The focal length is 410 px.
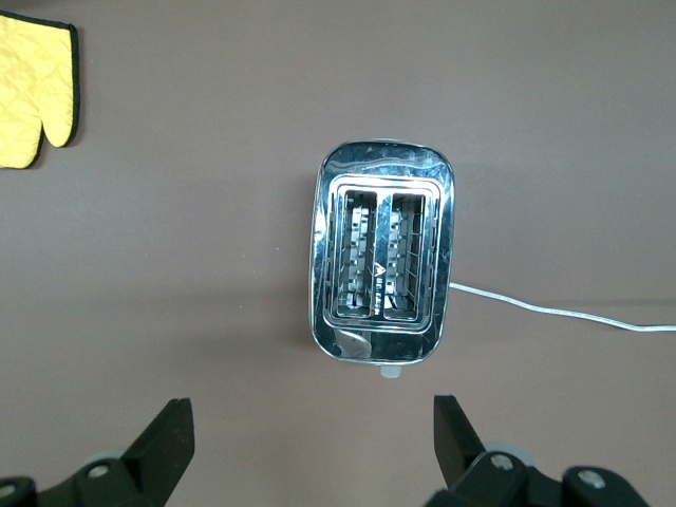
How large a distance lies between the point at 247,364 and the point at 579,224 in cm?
55.7

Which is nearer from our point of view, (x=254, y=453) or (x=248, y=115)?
(x=248, y=115)

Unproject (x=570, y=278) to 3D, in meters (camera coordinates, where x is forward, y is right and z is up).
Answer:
(0.621, 0.352, -0.035)

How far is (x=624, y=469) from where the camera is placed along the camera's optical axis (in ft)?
2.102

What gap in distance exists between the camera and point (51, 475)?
67.7 centimetres

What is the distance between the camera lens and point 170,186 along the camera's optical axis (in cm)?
63.4

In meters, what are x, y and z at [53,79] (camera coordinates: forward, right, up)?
(0.614, -0.436, 0.266)

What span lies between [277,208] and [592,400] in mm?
576

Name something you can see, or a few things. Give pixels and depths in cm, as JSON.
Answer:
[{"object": "toaster", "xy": [382, 264], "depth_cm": 45.0}]

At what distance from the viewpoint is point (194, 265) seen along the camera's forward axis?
0.642 meters

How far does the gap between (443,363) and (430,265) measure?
0.253 m

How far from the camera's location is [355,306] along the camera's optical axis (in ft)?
1.516

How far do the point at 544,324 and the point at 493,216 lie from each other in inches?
7.34

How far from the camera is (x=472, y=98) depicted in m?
0.608

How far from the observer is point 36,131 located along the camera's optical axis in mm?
621

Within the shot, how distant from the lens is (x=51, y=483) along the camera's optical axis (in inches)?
26.68

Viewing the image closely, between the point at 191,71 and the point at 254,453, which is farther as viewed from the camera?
the point at 254,453
